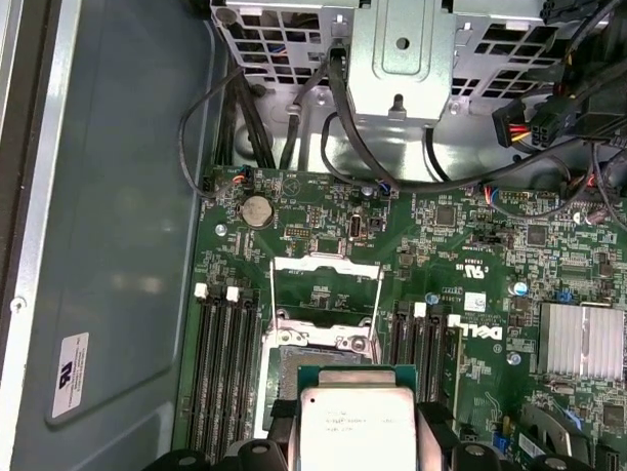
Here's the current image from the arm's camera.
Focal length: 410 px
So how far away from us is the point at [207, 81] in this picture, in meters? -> 0.269 meters
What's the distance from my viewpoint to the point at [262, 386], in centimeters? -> 25.9 centimeters
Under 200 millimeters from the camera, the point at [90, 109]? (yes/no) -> yes
